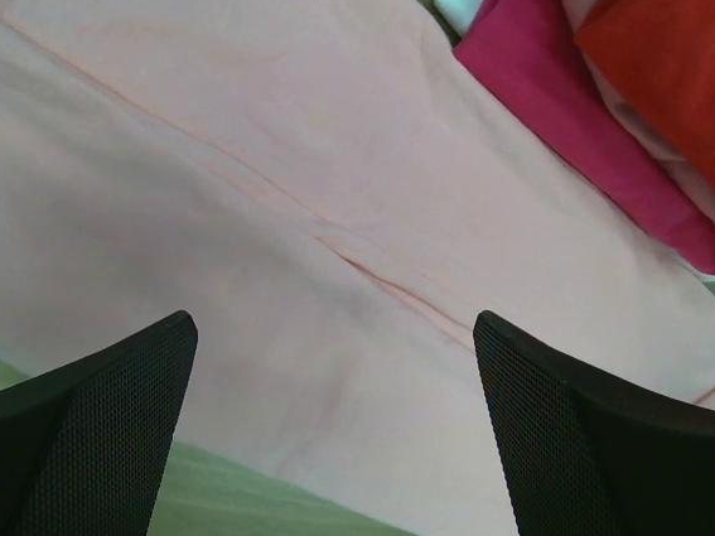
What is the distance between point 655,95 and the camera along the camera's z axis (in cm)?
19.9

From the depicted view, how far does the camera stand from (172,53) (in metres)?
0.189

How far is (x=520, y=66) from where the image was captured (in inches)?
8.98

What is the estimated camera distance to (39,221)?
175mm

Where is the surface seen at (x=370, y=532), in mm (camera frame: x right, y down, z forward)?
(7, 139, 259)

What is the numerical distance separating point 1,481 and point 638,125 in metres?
0.266

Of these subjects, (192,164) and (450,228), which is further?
(450,228)

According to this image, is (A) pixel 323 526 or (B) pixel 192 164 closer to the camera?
(B) pixel 192 164

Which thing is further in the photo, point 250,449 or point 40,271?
point 250,449

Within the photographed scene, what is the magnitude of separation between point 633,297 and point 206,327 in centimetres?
28.2

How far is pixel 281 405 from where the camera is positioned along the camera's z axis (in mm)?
227

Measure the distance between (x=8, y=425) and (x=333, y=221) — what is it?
0.169m

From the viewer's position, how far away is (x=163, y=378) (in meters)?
0.125

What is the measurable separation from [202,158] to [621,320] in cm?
28.6

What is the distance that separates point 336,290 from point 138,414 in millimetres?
131

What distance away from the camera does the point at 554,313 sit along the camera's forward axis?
0.302 m

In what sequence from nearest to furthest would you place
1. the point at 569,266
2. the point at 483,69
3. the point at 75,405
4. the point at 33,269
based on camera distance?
1. the point at 75,405
2. the point at 33,269
3. the point at 483,69
4. the point at 569,266

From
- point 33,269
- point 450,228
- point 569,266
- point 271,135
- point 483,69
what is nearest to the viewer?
point 33,269

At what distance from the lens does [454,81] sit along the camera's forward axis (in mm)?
239

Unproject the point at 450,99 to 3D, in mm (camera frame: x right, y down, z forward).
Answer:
(47, -86, 249)

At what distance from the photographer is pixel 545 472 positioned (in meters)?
0.097

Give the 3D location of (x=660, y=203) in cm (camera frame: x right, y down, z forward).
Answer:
(16.6, -3.5, 26.9)

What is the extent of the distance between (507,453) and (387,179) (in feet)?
0.487
